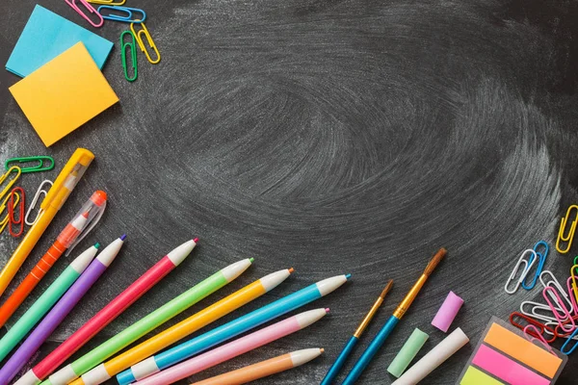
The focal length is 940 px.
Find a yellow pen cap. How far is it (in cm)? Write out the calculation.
Location: (67, 179)
Endpoints: (45, 209), (88, 150)
Span in pixels = sqrt((88 - 45)**2 + (209 - 150)**2) = 73 px
Actual span ~ 4.5 cm
Distance from the camera = focal length * actual span / span in pixels = 940 * 4.5 / 73 = 57.9 cm
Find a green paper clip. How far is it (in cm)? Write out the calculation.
Location: (132, 55)
Endpoints: (126, 31), (131, 81)
Span in pixels = sqrt((131 - 126)**2 + (81 - 31)**2) = 50 px
Actual span ~ 3.2 cm
Distance from the camera = focal length * actual span / span in pixels = 940 * 3.2 / 50 = 60.2 cm
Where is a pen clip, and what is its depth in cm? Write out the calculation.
Location: (88, 227)
Endpoints: (65, 255), (105, 200)
Span in pixels = sqrt((105 - 65)**2 + (255 - 200)**2) = 68 px
Actual span ~ 4.3 cm
Distance from the camera = focal length * actual span / span in pixels = 940 * 4.3 / 68 = 59.4 cm
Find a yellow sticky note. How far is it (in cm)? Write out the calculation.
Location: (64, 94)
Endpoints: (28, 118), (99, 69)
Span in pixels = sqrt((99 - 28)**2 + (118 - 69)**2) = 86 px
Actual span ~ 5.5 cm
Distance from the camera = focal length * actual span / span in pixels = 940 * 5.5 / 86 = 60.1 cm
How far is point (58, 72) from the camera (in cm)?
59.6
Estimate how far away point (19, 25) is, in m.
0.60
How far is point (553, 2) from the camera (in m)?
0.60
